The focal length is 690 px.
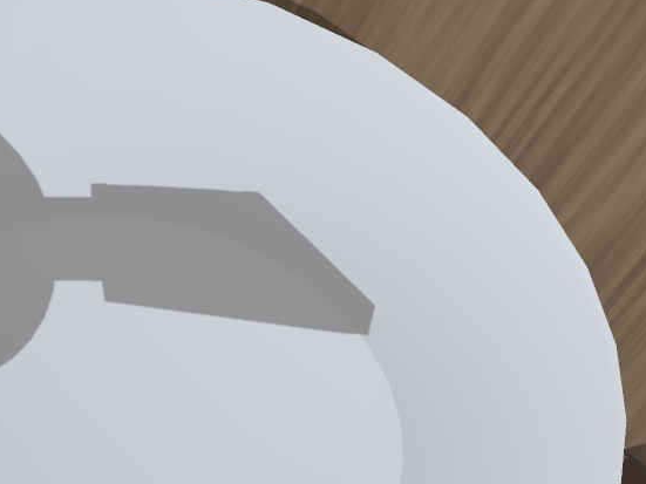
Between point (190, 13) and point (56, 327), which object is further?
point (56, 327)

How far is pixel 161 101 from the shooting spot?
0.434ft

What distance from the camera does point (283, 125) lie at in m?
0.134

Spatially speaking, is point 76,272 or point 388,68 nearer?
point 388,68

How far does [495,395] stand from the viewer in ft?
0.531

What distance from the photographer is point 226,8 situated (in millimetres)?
122

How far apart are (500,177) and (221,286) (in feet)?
0.217

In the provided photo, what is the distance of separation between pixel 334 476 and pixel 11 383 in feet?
0.274

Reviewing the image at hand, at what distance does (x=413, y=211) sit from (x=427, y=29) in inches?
1.47

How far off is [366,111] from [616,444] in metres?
0.099

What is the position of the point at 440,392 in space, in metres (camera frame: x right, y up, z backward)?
(0.028, -0.036, -0.165)

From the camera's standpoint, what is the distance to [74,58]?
12.8 centimetres

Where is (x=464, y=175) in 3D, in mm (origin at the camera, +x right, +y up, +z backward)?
(28, 13, -136)

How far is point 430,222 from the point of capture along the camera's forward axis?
5.60 inches

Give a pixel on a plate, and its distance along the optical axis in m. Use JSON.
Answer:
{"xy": [250, 271], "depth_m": 0.156}

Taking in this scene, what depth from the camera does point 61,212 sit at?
0.492 ft

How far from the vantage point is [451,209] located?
14.0 centimetres
